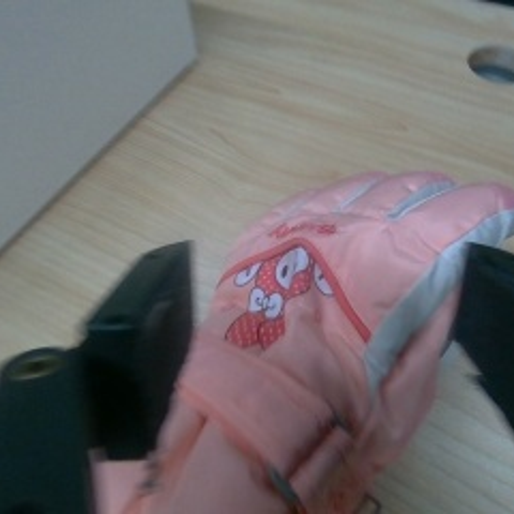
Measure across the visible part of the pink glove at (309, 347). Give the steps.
Real size ≈ 8.8 cm
Endpoints: (217, 293), (423, 415)
Size in pixels = √((423 - 217)² + (415 - 293)²) = 239 px
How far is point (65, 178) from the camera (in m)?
0.295
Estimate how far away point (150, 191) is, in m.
0.299
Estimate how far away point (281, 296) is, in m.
0.162
